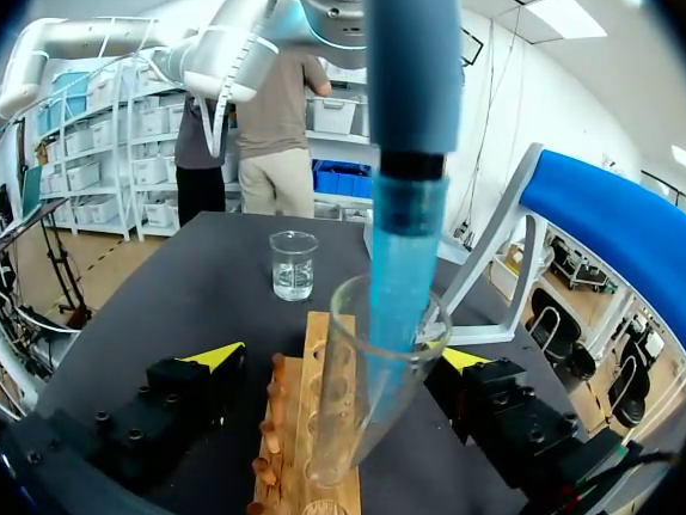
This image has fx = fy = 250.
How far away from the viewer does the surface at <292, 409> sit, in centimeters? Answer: 19.2 cm
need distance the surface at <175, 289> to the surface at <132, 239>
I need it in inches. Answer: 92.8 in
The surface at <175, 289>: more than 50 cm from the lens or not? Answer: no
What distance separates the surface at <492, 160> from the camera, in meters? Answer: 2.119 m
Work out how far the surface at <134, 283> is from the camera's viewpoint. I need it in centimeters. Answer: 31.2 cm
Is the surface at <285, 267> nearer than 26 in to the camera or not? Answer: yes
